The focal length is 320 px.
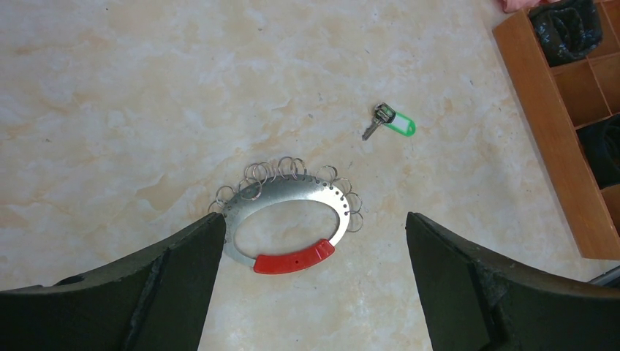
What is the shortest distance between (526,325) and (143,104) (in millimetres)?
322

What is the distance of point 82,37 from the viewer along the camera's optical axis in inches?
11.33

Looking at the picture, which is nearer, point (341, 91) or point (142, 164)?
point (142, 164)

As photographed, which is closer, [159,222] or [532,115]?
[159,222]

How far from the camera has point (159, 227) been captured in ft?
0.917

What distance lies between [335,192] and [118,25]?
0.269 metres

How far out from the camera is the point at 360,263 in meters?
0.331

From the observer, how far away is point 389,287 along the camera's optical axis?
336 mm

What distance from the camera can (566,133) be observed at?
404 mm

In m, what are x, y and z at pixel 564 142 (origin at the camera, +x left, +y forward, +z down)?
(-0.327, 0.410, -0.043)

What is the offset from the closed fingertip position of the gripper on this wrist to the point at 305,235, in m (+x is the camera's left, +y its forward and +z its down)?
(0.009, 0.170, 0.041)

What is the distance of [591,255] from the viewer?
41.9 centimetres

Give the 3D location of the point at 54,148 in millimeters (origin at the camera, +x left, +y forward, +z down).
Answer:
(222, 266, -23)

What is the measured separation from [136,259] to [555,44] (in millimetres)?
509

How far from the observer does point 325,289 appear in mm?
315

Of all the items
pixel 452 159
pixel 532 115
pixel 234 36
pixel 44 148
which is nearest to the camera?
pixel 44 148

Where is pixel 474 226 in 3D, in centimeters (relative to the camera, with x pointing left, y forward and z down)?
(-19.6, 38.5, 6.2)

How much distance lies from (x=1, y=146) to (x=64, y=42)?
0.105m

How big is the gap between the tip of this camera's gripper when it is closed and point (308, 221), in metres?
0.175

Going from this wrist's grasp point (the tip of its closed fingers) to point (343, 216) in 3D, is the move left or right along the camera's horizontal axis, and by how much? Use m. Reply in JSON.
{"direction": "right", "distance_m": 0.030}

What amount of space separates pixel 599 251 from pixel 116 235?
0.563m

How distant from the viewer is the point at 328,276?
0.318 m

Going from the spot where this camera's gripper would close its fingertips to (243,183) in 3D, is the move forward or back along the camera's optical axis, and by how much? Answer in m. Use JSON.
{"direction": "forward", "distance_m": 0.161}

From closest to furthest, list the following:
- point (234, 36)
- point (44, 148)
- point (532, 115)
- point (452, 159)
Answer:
point (44, 148) < point (234, 36) < point (452, 159) < point (532, 115)

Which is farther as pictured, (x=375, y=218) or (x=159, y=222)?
(x=375, y=218)

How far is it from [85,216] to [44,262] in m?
0.044

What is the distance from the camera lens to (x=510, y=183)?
1.364 feet
